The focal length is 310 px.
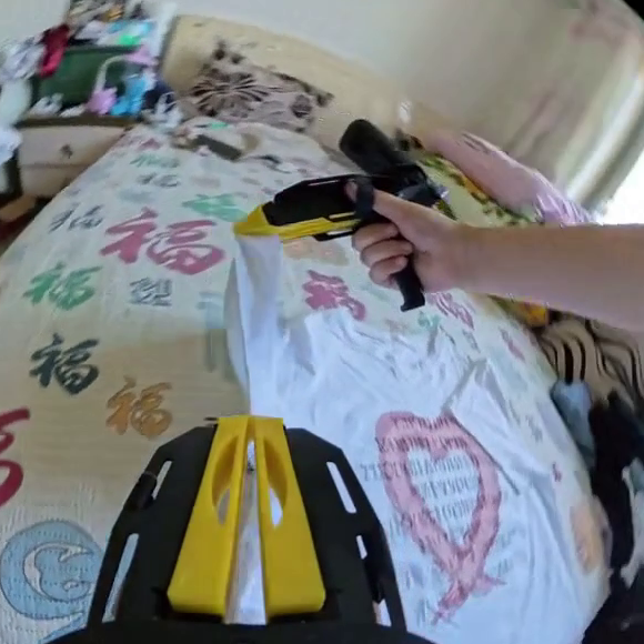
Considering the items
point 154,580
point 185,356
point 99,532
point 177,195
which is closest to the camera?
point 154,580

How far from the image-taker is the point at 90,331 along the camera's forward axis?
0.328 metres

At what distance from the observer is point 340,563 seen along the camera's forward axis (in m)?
0.058

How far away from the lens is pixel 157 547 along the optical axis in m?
0.052

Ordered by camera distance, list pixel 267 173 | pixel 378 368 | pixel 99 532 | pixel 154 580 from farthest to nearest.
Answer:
pixel 267 173 → pixel 378 368 → pixel 99 532 → pixel 154 580

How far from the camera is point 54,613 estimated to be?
107mm

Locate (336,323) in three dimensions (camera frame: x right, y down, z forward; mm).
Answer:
(25, 2, 531)

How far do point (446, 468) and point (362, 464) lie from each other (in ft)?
0.526

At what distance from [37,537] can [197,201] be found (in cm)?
75.7

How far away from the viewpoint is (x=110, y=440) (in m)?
0.244

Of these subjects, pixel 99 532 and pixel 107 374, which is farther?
pixel 107 374

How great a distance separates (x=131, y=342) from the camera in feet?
1.121

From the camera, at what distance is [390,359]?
548 mm

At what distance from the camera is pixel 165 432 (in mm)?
275

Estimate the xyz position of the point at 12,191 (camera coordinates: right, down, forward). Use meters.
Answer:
(-1.414, -0.795, 1.015)

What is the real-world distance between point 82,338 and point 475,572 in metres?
0.610

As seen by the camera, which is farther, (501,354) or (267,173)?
(267,173)

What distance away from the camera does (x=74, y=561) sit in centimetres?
14.9

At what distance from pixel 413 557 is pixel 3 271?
733mm

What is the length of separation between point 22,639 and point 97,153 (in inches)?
66.04

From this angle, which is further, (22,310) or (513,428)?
(513,428)

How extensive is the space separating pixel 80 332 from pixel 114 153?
2.898ft

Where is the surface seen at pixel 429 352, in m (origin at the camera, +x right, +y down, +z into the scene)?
(0.218, 0.053, 0.628)
